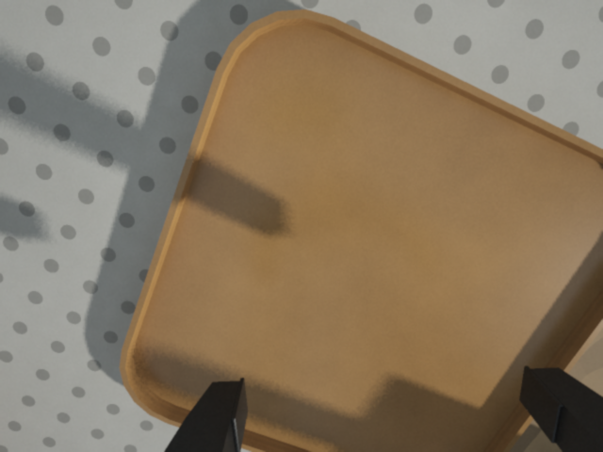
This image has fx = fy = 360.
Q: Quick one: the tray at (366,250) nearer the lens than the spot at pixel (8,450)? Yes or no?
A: Yes
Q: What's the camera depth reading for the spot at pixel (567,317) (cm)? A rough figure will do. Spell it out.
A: Fifteen centimetres
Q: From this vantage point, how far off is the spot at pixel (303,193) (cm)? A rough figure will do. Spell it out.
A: Fourteen centimetres
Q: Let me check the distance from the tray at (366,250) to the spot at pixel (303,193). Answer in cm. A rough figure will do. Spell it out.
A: Three centimetres
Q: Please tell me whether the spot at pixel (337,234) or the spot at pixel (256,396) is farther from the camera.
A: The spot at pixel (256,396)
